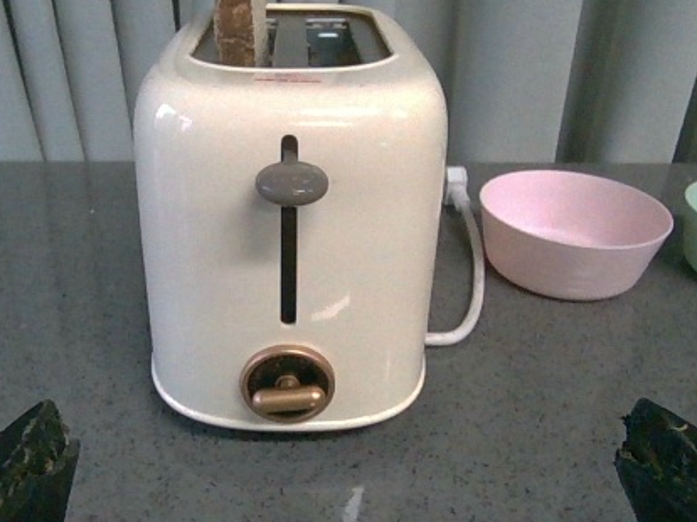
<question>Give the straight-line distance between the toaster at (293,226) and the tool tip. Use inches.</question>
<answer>5.4</answer>
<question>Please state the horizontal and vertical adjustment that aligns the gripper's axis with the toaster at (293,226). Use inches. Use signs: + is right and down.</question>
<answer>-0.1, 1.4</answer>
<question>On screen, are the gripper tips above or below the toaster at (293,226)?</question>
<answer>below</answer>
